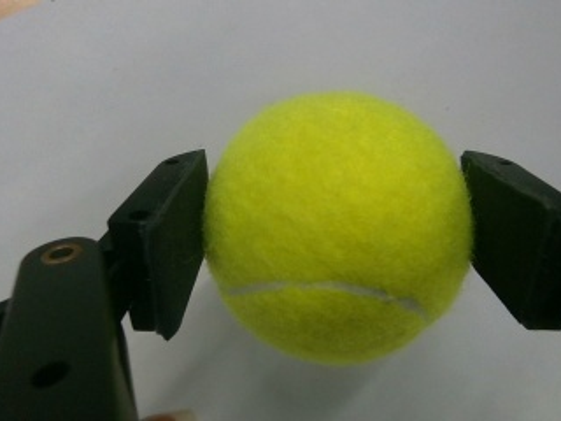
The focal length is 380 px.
In this picture, how far from the camera is the yellow tennis ball @ column 339, row 228?
(a) 6.9 centimetres
(b) 4.0 centimetres
(c) 2.3 centimetres
(a) 6.9 centimetres
Which of these two is further from the camera: the surface at column 358, row 44, the surface at column 6, row 251?
(a) the surface at column 358, row 44
(b) the surface at column 6, row 251
(a) the surface at column 358, row 44
For this image, is the camera closer to the surface at column 288, row 195 or not, when compared with the surface at column 521, row 144?
(a) No
(b) Yes
(b) Yes
